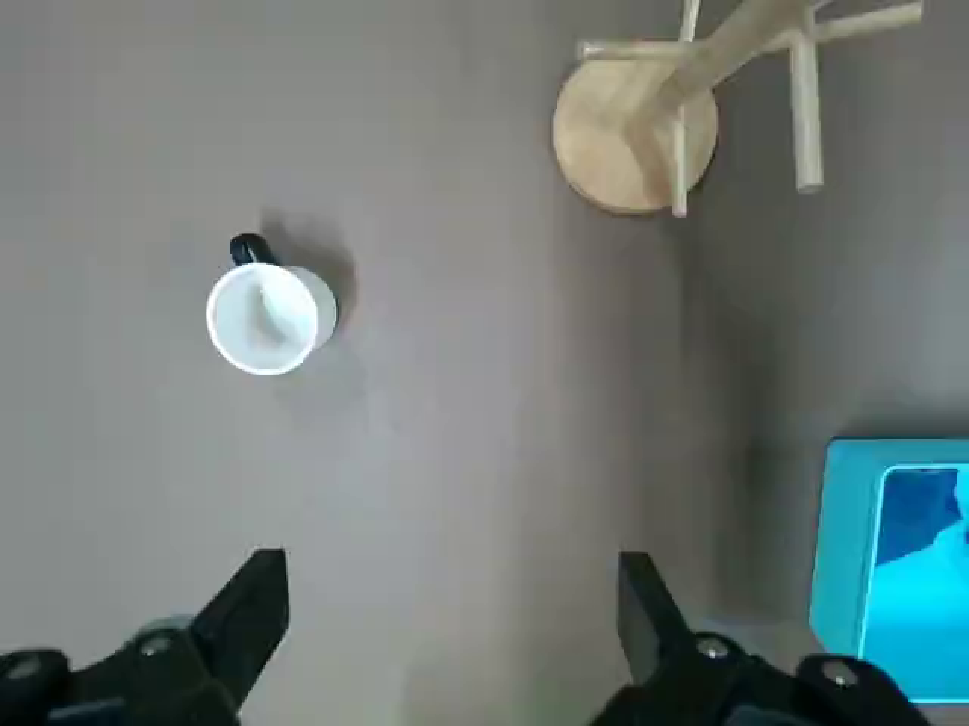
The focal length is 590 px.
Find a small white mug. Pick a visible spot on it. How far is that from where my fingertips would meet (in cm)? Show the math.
Where the fingertips would meet: pixel (456, 561), depth: about 15.6 cm
Small white mug: pixel (270, 313), depth: about 57.8 cm
Ahead = object depth - fingertip depth = 57.8 - 15.6 = 42.2 cm
Right of the fingertips: about -20.5 cm
Down from the fingertips: about -10.7 cm
Straight-line distance = sqrt(ahead^2 + right^2 + down^2) = sqrt(42.2^2 + (-20.5)^2 + (-10.7)^2) = 48.1 cm
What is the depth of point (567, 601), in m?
0.642
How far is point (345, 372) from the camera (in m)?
0.592
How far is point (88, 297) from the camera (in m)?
0.575
